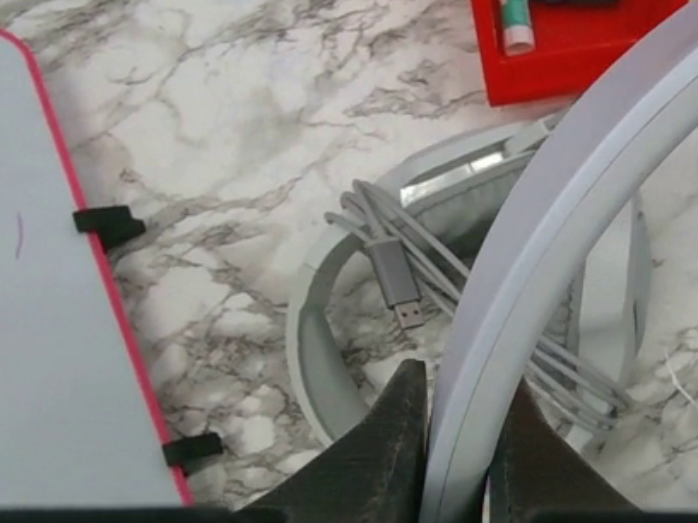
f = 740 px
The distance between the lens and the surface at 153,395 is 445 mm.
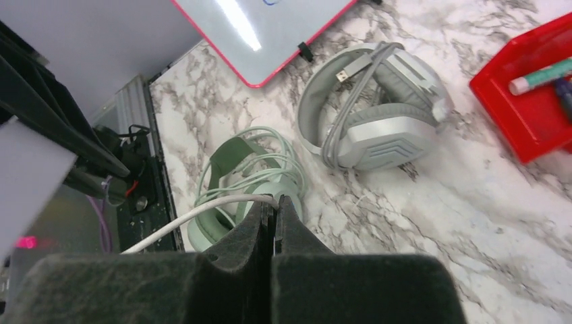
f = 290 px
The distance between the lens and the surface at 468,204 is 344 mm.
